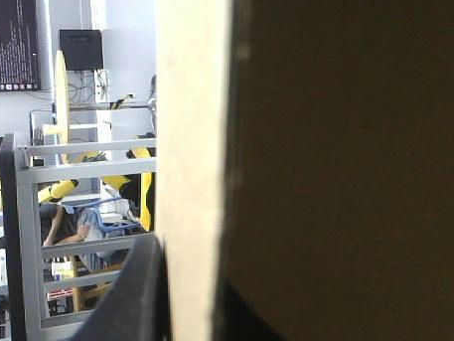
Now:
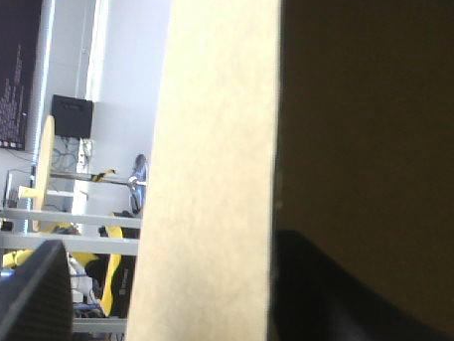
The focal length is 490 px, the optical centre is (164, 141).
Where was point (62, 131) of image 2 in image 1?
[74, 65]
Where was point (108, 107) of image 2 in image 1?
[116, 34]
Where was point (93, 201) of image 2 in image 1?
[117, 128]
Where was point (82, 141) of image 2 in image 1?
[97, 72]
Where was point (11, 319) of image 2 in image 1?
on the gripper
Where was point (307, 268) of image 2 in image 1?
on the gripper
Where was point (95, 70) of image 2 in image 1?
out of view
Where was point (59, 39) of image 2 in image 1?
out of view
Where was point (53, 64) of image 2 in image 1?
out of view
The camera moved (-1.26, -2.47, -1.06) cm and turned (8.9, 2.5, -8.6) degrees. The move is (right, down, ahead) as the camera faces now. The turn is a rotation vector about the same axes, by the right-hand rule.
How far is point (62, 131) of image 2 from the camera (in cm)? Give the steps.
Match in image 1: (74, 65)
Lens distortion: small
Corrected for the turn = (74, 65) rotated by (-8.9, -2.5, 8.6) degrees = (60, 127)
Shift in y = 127 − 131 = -4 px, too small to triangulate
Depth ≈ 441.4 cm
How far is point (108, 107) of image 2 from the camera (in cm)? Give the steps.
Match in image 1: (116, 34)
Lens distortion: small
Corrected for the turn = (116, 34) rotated by (-8.9, -2.5, 8.6) degrees = (106, 104)
Shift in y = 104 − 107 = -3 px, too small to triangulate
Depth ≈ 411.8 cm
